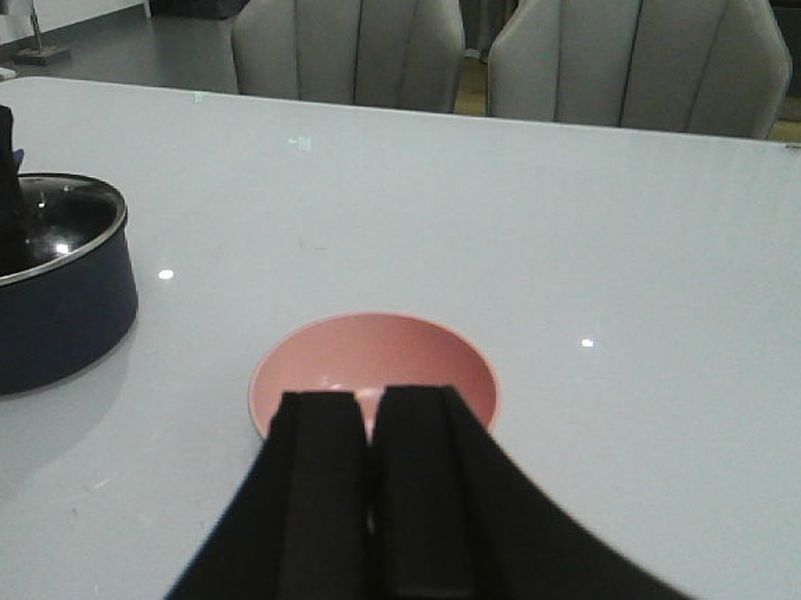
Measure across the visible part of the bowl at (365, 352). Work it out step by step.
True size: about 13.1 cm
Edges: (253, 376), (493, 370)
Size in pixels = sqrt((493 - 253)^2 + (376 - 370)^2) = 240 px
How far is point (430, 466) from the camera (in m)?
0.090
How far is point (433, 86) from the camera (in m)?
1.293
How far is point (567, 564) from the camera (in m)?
0.070
